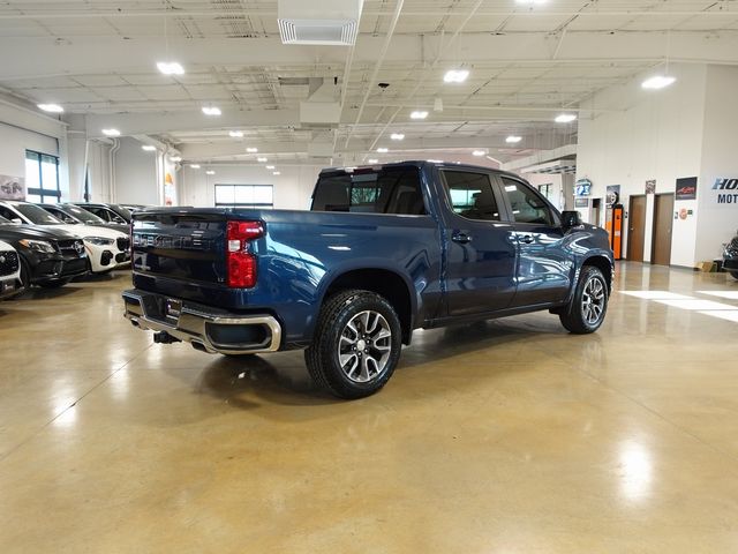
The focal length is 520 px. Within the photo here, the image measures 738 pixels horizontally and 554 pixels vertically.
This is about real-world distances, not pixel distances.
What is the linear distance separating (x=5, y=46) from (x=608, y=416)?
13.0 meters

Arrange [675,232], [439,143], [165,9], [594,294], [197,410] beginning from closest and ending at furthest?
[197,410] → [594,294] → [165,9] → [675,232] → [439,143]

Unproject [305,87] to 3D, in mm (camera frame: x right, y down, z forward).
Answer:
(-1923, -5700, 15750)

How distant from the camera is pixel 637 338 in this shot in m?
5.54

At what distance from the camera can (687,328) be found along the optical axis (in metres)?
6.15

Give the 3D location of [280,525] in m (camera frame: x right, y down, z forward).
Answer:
(-0.37, 1.03, 2.17)

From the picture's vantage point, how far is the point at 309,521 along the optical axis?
2.21 m

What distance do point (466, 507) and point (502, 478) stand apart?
34 centimetres

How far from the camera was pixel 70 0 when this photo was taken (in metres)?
8.93

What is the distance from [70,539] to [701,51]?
536 inches

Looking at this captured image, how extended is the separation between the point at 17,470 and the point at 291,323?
1558mm

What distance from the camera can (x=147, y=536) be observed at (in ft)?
6.88

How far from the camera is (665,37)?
11109 mm

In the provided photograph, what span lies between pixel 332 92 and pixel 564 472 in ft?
45.2

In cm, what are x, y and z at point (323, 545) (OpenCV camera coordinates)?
(-18, 105, 205)

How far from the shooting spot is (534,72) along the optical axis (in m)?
14.3

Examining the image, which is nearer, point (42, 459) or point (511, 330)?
point (42, 459)

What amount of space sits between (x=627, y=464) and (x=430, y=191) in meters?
2.26

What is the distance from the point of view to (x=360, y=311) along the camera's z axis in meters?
3.49

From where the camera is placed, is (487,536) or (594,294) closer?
(487,536)

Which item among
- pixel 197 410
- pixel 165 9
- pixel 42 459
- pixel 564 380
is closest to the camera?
pixel 42 459

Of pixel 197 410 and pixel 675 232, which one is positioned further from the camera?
pixel 675 232

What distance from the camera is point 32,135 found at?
55.9 ft
